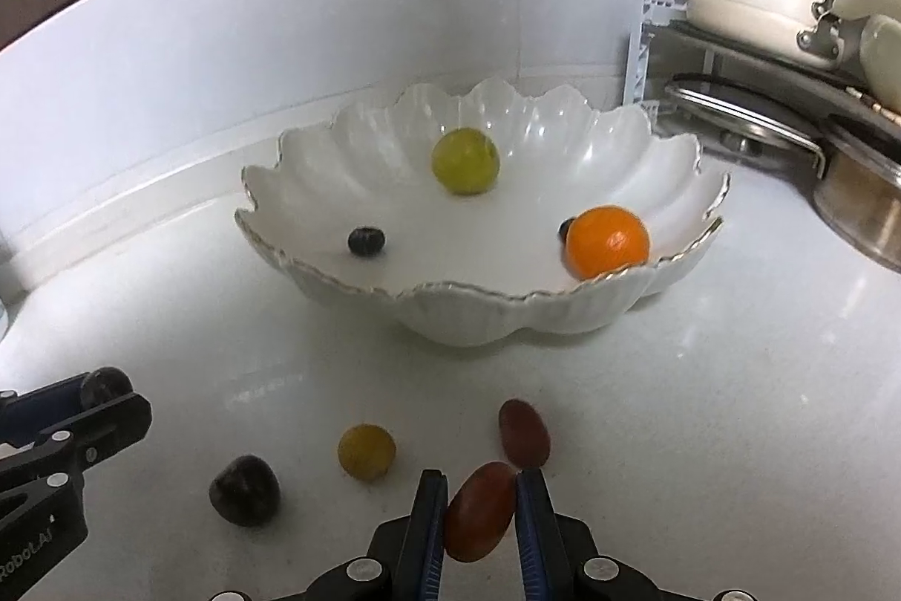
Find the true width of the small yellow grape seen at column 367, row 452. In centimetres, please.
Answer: 2.3
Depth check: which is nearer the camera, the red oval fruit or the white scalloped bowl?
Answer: red oval fruit
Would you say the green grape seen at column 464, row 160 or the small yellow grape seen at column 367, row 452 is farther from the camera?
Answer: green grape
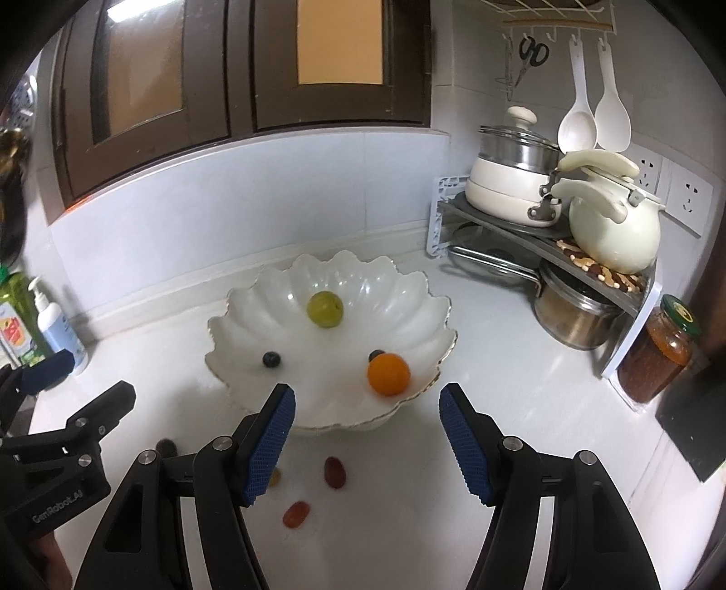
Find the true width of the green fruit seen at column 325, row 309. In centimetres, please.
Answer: 5.0
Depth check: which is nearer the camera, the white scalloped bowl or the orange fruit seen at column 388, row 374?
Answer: orange fruit
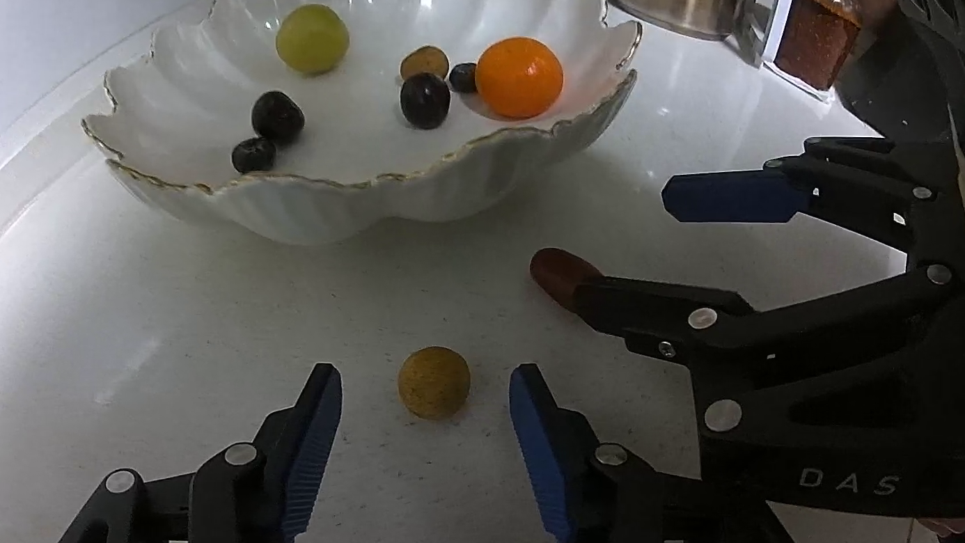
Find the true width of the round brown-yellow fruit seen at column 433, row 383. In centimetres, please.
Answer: 2.2
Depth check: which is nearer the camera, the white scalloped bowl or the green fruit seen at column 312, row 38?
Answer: white scalloped bowl
